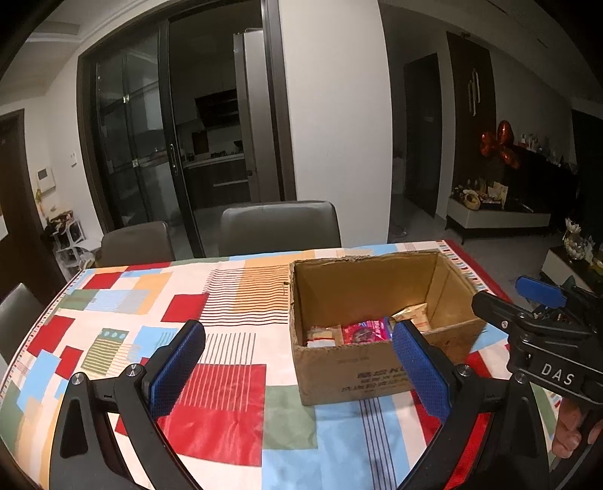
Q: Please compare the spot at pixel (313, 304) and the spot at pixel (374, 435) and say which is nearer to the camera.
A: The spot at pixel (374, 435)
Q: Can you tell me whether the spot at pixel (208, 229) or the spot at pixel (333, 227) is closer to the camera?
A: The spot at pixel (333, 227)
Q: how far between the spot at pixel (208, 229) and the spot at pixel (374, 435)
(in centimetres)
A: 281.5cm
